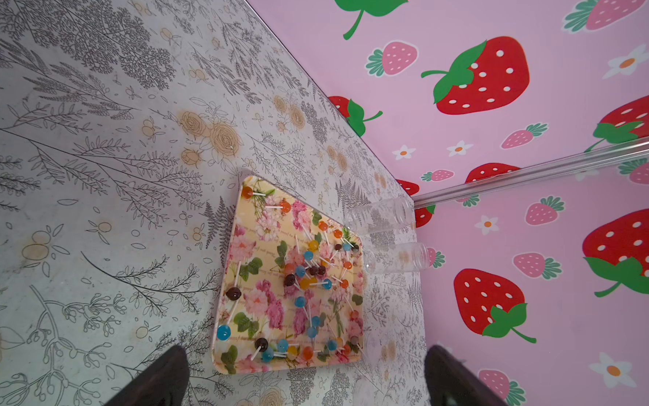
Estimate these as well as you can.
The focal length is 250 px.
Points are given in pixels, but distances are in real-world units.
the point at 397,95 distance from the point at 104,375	62.2 cm.
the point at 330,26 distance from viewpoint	44.0 cm.
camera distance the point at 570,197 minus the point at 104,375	54.1 cm.
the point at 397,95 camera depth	56.9 cm.
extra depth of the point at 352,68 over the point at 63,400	35.4 cm.
